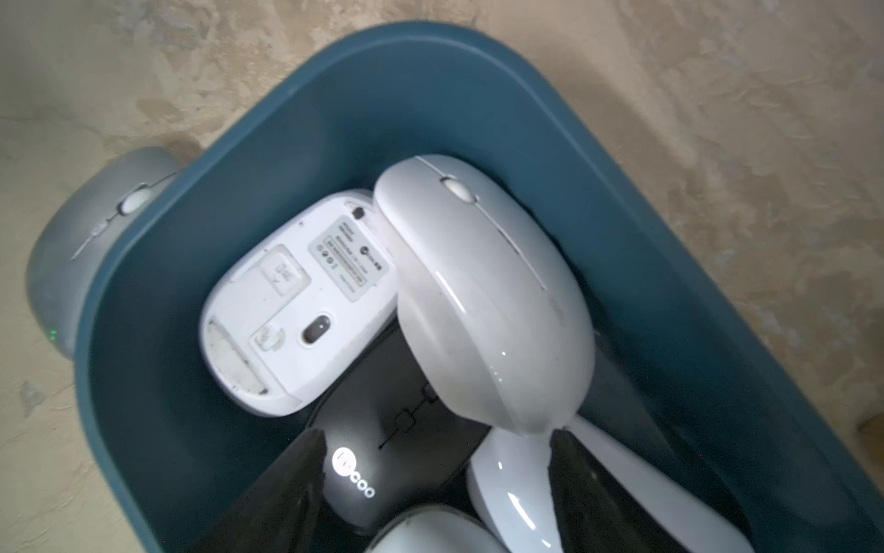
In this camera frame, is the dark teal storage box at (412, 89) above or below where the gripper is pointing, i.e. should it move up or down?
up
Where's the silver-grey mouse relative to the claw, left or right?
left
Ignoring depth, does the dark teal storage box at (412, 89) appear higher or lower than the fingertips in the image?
higher
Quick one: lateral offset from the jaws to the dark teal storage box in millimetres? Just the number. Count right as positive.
-9
